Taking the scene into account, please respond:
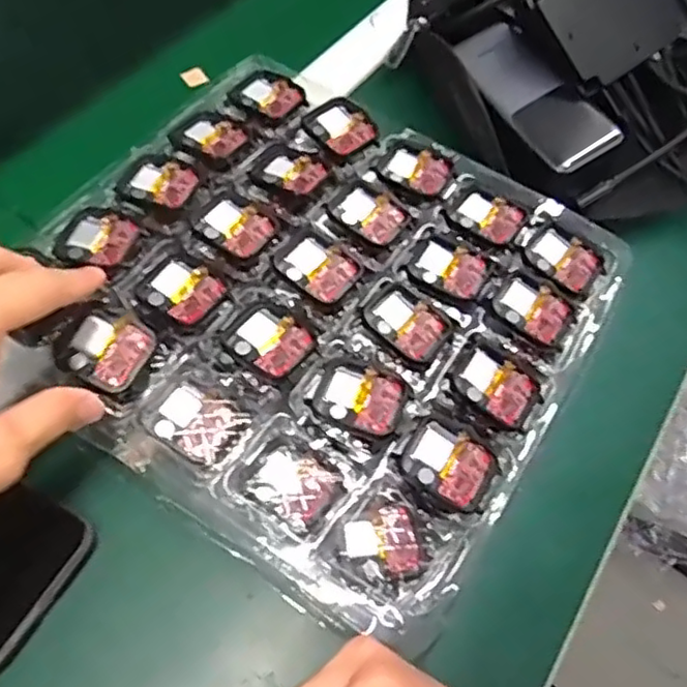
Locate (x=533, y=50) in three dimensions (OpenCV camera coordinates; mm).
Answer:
(130, -201, 464)

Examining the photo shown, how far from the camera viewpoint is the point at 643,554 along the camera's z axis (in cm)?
104.8

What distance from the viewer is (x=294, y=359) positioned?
1.111ft

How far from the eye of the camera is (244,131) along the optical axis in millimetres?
419

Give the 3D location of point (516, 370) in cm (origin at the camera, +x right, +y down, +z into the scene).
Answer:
(9.0, 1.4, 35.3)

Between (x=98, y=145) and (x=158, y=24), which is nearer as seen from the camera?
(x=98, y=145)

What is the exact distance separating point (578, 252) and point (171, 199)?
9.29 inches

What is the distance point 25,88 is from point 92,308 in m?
1.209

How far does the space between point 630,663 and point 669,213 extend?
81.9 centimetres

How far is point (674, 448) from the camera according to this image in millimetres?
1061

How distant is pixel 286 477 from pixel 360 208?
162 millimetres

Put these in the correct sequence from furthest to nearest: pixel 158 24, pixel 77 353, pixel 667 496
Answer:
1. pixel 158 24
2. pixel 667 496
3. pixel 77 353

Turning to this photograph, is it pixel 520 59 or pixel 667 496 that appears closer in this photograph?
pixel 520 59

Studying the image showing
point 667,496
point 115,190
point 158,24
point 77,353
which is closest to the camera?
point 77,353

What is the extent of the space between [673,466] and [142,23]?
1255 millimetres

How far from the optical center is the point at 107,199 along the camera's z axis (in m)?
0.388

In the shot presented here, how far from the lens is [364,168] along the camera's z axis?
0.424 m

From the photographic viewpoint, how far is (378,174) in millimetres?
410

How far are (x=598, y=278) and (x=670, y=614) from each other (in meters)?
0.860

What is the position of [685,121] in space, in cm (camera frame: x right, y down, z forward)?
(23.3, -15.1, 46.1)

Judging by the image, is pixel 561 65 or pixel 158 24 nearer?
pixel 561 65

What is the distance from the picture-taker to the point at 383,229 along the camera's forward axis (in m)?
0.390

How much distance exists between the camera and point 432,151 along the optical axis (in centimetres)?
42.0
